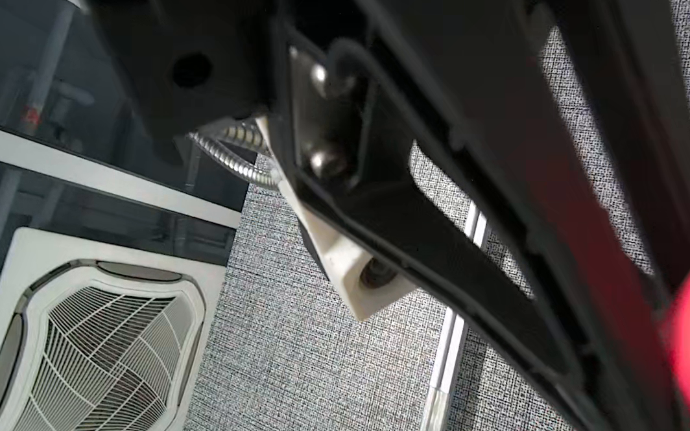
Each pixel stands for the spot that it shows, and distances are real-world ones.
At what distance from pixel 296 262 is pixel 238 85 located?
0.713 metres

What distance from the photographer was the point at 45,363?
5.521 ft

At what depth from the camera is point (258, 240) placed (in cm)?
84.3

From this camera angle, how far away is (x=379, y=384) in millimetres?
663

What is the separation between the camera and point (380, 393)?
65.8 cm

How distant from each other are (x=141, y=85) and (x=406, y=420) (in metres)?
0.641

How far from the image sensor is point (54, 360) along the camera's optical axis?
5.600 feet

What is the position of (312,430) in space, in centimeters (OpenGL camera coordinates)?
(-4.6, -32.4, -70.2)

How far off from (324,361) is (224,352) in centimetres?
21.4

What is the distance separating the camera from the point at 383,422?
2.119ft

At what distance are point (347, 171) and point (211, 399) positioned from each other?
83.0 cm

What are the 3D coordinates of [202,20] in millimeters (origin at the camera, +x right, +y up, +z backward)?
(-22, 29, -72)

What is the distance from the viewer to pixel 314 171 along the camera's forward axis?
9.2 centimetres

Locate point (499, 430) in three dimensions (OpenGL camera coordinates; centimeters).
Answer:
(21.3, -27.3, -56.5)

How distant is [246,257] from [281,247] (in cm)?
8.1

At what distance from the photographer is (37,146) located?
4.987ft

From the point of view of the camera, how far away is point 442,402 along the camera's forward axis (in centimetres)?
58.0

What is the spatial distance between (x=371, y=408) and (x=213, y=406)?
1.036 ft
